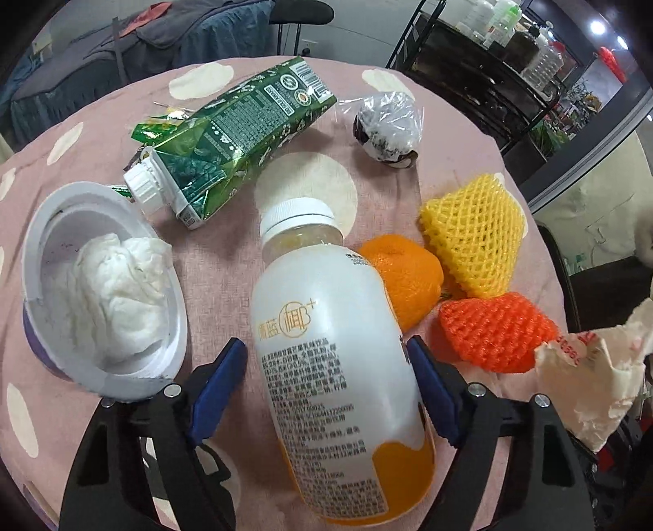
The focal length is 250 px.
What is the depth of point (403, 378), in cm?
7.6
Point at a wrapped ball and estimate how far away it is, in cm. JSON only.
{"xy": [388, 123], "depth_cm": 13.0}
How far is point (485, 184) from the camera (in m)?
0.158
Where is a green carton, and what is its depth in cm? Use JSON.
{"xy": [233, 139], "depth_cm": 9.9}
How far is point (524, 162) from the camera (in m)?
1.317
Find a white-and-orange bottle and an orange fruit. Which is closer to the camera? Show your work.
White-and-orange bottle: at (331, 368), depth ≈ 7.2 cm
Orange fruit: at (408, 278), depth ≈ 13.1 cm
Comparison: 7.2 < 13.1
Closer: white-and-orange bottle
